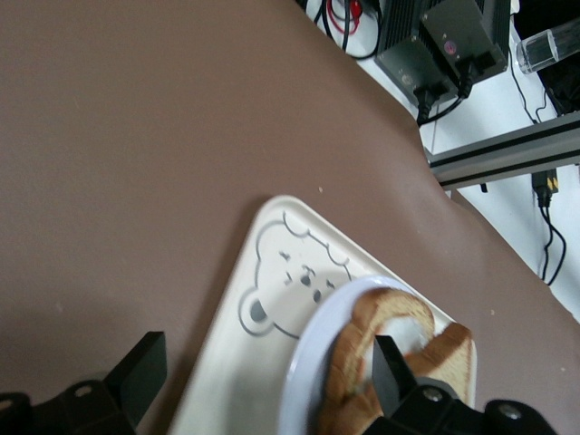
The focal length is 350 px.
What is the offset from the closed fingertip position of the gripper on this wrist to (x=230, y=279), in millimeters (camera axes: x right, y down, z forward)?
(-35, -20, 89)

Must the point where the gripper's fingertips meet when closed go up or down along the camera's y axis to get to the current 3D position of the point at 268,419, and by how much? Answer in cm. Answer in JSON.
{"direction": "down", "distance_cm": 8.2}

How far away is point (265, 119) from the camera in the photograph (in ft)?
0.992

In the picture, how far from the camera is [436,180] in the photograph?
457mm

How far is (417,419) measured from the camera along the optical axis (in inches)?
3.69

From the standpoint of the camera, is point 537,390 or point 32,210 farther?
point 537,390

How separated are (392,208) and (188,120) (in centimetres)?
24.9

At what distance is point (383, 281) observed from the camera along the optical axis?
31.3 centimetres

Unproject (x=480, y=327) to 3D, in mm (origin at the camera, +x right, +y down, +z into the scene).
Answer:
(275, 155, 510)

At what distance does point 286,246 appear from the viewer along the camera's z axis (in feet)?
0.959

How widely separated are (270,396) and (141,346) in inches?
6.07

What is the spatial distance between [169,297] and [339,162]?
0.214 m

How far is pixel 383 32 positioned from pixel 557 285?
741mm

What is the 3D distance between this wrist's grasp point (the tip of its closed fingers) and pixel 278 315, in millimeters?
113

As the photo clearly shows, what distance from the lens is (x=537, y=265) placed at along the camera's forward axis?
750mm

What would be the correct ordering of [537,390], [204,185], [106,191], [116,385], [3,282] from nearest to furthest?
[116,385] → [3,282] → [106,191] → [204,185] → [537,390]

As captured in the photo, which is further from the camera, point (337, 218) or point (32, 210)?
point (337, 218)

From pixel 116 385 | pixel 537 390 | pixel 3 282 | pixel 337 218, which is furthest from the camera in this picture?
pixel 537 390

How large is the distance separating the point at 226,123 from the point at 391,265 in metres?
0.232

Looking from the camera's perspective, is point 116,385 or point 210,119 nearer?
point 116,385

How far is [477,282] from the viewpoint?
1.717ft

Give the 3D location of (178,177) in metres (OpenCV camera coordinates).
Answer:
(-0.079, -0.030, 0.241)

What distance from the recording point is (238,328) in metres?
0.251

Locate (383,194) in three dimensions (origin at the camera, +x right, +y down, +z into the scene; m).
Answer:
(0.103, -0.031, 0.397)

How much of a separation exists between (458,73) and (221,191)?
361 mm

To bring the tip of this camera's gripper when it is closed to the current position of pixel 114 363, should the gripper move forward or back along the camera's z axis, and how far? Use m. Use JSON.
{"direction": "forward", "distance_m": 0.033}

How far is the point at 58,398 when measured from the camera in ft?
0.338
